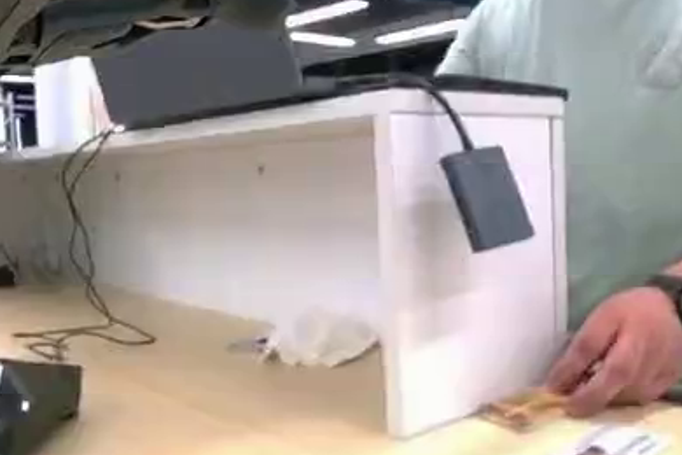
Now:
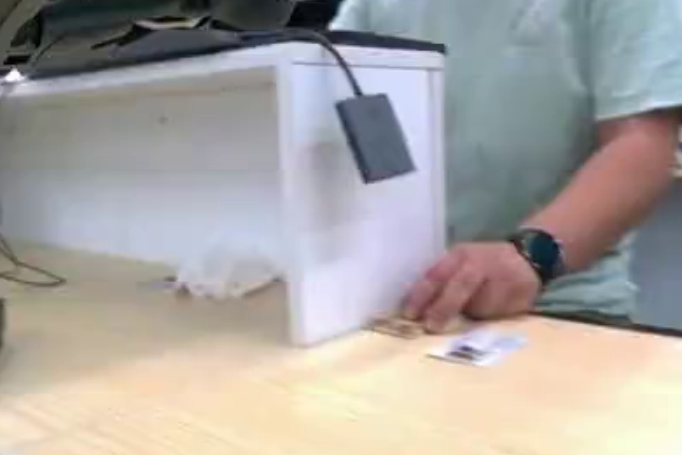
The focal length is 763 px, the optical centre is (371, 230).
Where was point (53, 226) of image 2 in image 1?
[152, 276]
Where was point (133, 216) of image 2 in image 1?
[229, 270]
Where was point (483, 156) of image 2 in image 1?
[611, 217]
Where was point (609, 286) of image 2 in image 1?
out of view
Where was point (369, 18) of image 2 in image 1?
[479, 61]
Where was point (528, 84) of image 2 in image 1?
[663, 132]
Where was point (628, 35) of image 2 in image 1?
out of view
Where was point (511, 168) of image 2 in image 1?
[642, 227]
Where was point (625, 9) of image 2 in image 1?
out of view
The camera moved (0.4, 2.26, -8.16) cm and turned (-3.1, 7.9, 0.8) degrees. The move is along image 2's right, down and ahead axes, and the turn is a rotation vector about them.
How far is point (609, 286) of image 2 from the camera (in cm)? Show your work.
In image 1: out of view, so can't triangulate
Depth by eye ≈ 92.6 cm
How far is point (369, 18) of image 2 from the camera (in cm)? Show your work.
In image 1: (479, 61)
Lens distortion: small
Without the rotation = (479, 61) rotated by (3.1, -7.9, -0.8) degrees = (371, 18)
Parallax in x = 371 - 369 = 2 px, too small to triangulate
Depth by eye ≈ 102.0 cm
